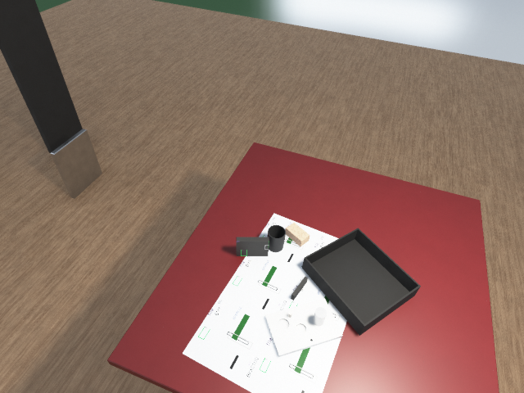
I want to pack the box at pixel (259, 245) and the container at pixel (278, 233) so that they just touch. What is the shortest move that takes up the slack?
0.8 centimetres.

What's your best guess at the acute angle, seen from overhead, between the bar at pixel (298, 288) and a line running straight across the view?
54°.

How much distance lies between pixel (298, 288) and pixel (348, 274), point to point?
15.9 centimetres.

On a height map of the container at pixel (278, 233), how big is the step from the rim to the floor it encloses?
6.1 centimetres.

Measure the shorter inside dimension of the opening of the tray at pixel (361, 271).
19.7 centimetres.

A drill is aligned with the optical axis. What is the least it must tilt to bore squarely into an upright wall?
44°.

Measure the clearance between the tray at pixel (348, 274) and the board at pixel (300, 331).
1.2 centimetres.

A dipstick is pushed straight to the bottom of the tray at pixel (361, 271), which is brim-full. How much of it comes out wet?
4.6 centimetres.

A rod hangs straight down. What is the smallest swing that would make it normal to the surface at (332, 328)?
0°.

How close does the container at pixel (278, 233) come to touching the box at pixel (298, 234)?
2.9 centimetres.

